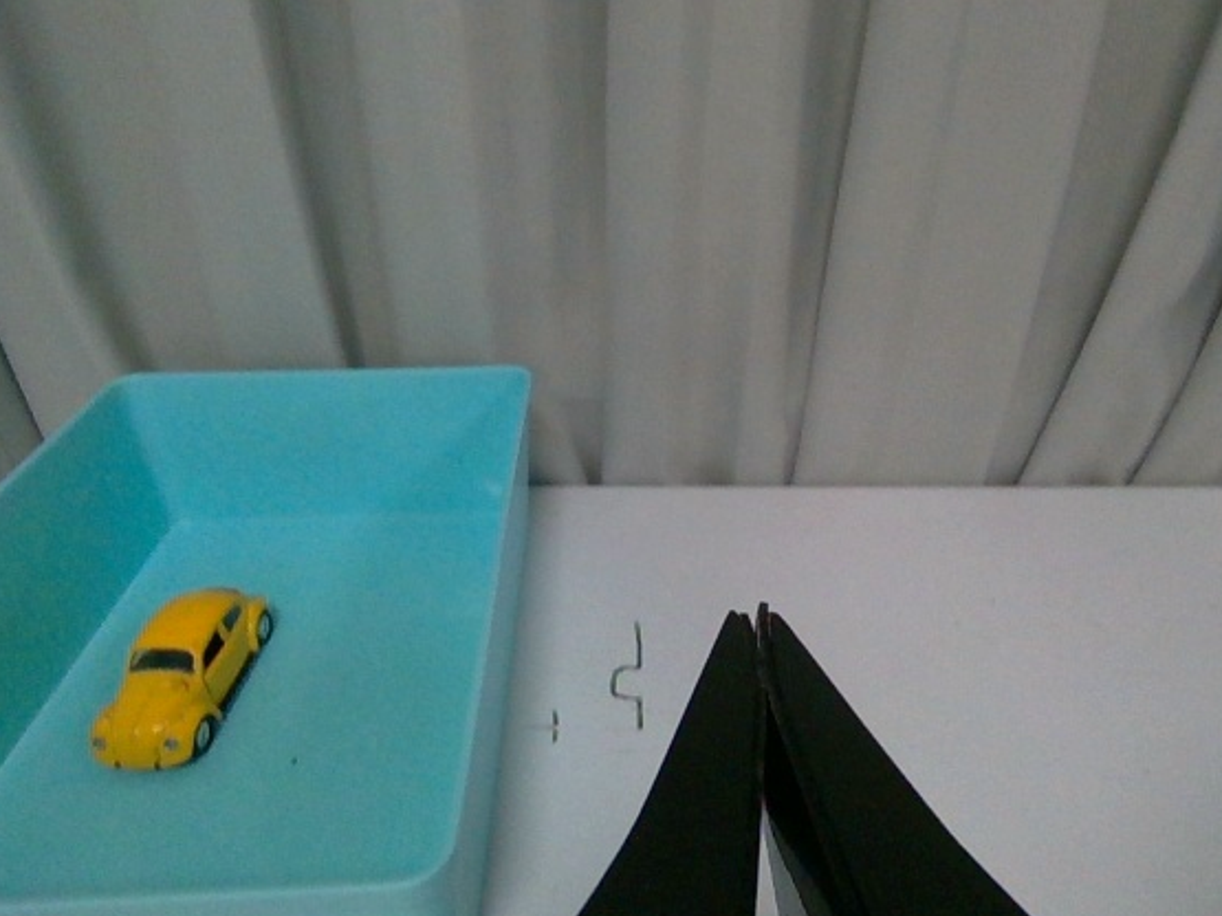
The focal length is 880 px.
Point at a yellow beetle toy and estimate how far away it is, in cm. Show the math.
Location: (181, 677)
Edges: (134, 770), (224, 591)
Apparent size = sqrt((224 - 134)^2 + (770 - 591)^2) = 200 px
Actual size: about 8.8 cm
Distance from the camera = focal length * actual size / apparent size = 880 * 8.8 / 200 = 38.7 cm
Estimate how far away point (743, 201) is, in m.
0.48
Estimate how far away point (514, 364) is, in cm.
53.5
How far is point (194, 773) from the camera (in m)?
0.39
